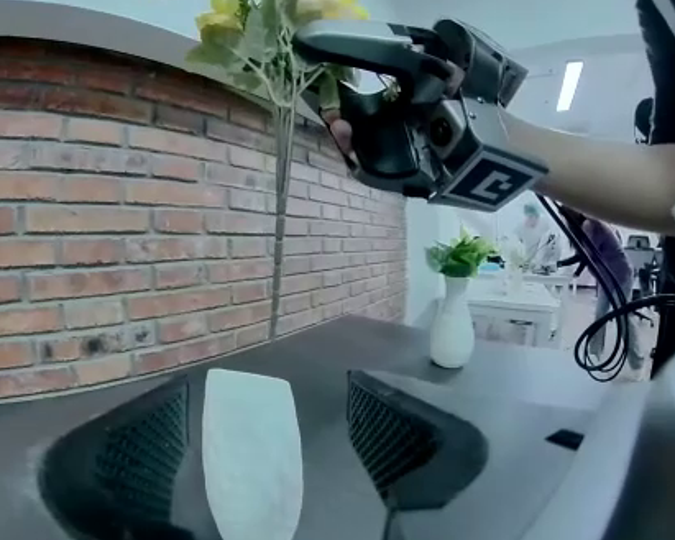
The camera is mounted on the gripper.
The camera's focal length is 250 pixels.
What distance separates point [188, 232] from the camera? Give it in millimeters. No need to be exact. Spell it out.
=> Four hundred sixty-six millimetres.
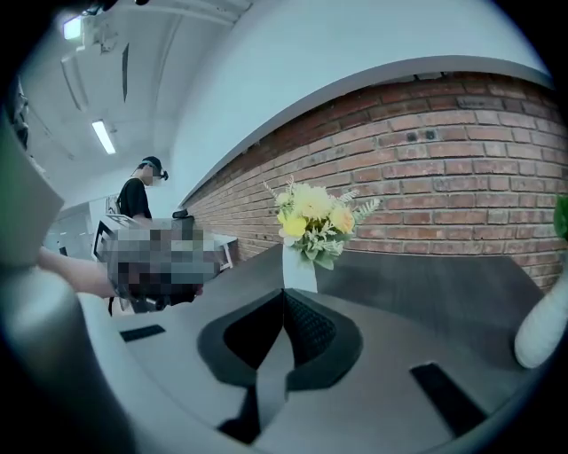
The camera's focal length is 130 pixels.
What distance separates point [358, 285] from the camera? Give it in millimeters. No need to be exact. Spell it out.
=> Three hundred sixty-six millimetres.
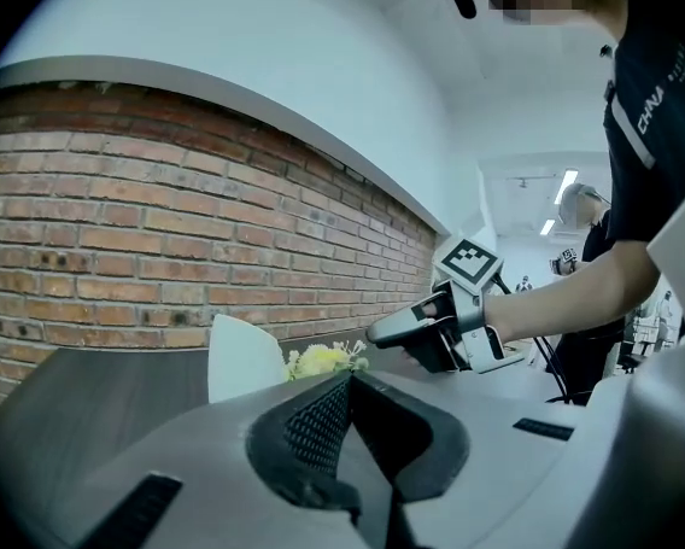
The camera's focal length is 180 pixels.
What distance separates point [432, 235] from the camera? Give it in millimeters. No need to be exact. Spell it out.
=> One thousand three hundred seventy-three millimetres.
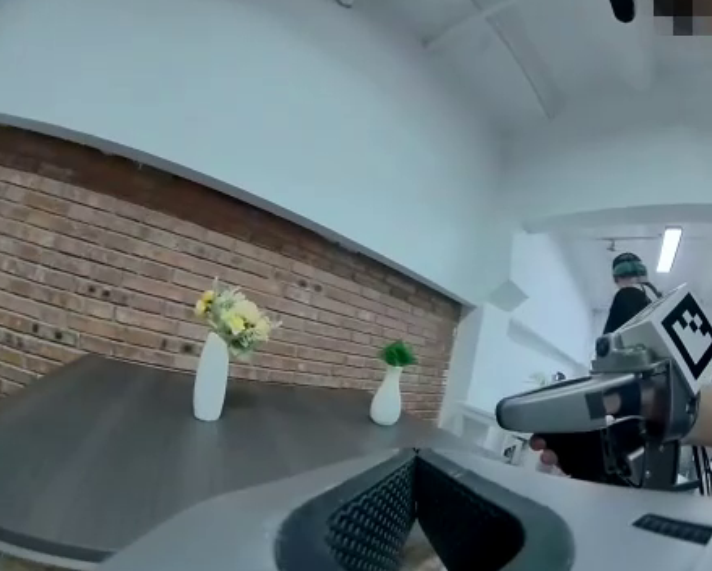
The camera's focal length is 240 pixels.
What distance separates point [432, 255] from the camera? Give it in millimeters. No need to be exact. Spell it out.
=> One thousand three hundred seventy-one millimetres.
